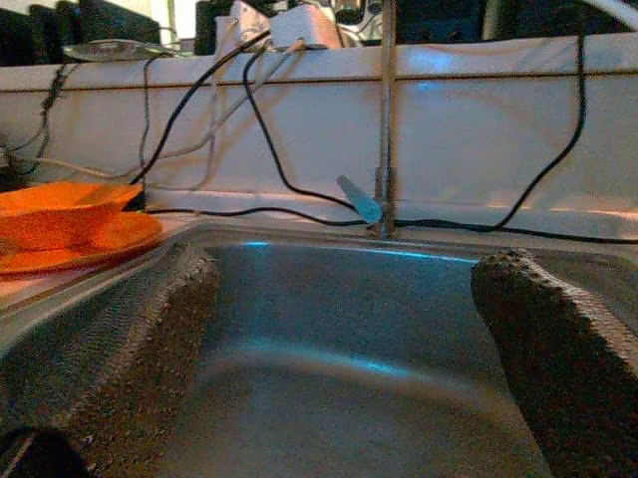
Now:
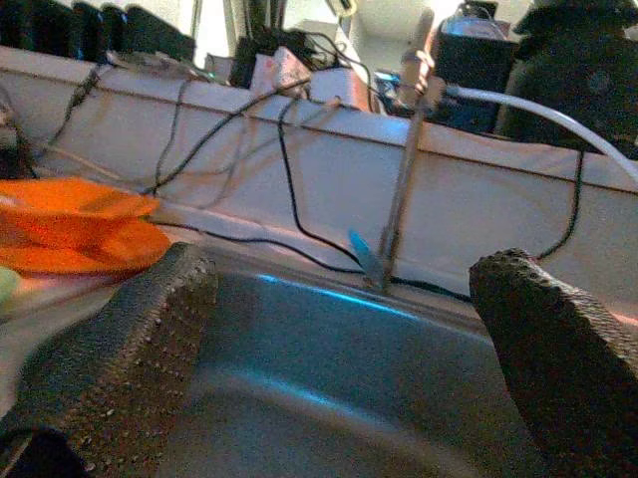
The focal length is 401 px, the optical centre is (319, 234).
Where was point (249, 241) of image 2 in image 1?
[245, 213]
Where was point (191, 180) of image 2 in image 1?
[174, 161]
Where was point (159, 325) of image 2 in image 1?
on the gripper
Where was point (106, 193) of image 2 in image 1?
[91, 190]
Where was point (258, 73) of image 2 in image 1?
[219, 36]
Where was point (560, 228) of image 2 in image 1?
[569, 131]
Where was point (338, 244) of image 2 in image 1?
[332, 196]
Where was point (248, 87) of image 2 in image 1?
[212, 53]
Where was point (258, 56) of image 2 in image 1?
[217, 18]
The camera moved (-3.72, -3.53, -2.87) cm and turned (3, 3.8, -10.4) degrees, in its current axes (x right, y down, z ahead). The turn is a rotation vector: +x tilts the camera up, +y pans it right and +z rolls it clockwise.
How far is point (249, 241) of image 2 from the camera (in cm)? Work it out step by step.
In image 1: (245, 213)
Lens distortion: small
Without the rotation = (245, 213) rotated by (-3, -3.8, 10.4) degrees = (221, 218)
Disparity in x = 221 - 249 = -28 px
Pixels from centre = 221 - 319 = -98 px
Depth = (focal length * move right - pixels from centre * move ahead) / disparity = (401 * (-3.72) - (-98) * (-2.87)) / (-28) = (-1491.72 - 281.26) / (-28) = -1772.98 / (-28) = 63.3 cm
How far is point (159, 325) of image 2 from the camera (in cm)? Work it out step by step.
In image 1: it moves with the camera, so can't triangulate
Estimated depth ~ 6.6 cm
